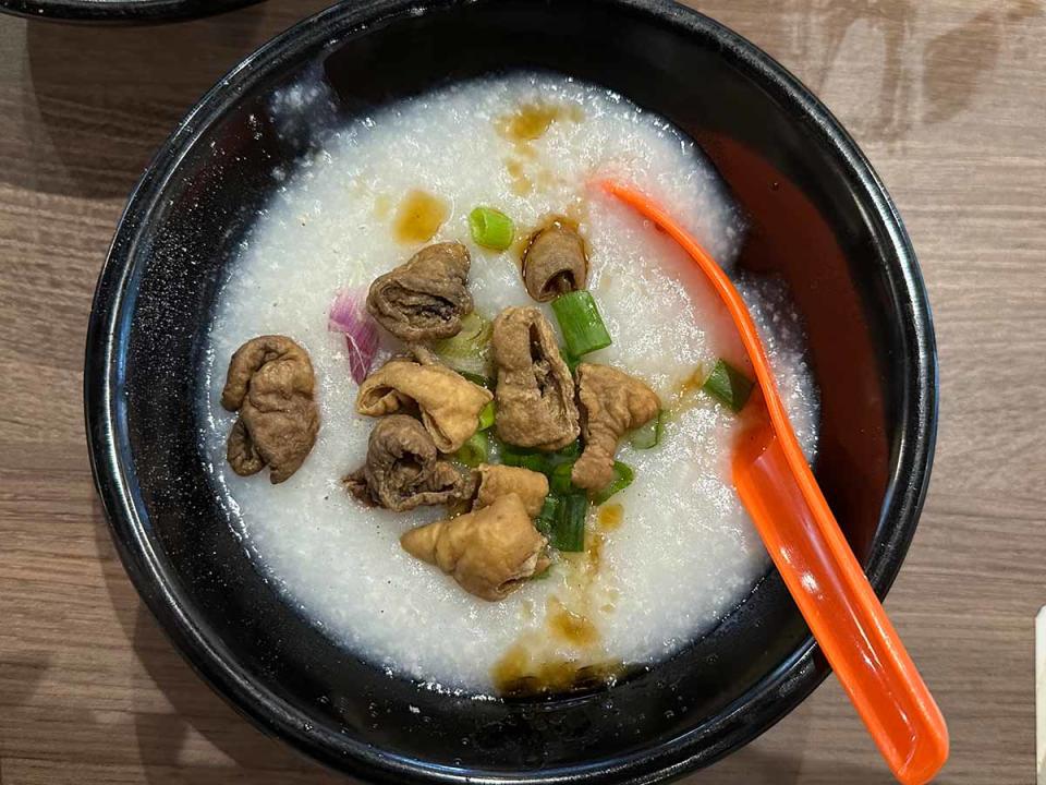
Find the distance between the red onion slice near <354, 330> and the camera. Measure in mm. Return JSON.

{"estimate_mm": 323}

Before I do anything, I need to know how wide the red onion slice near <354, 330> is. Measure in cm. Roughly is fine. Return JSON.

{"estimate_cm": 1}

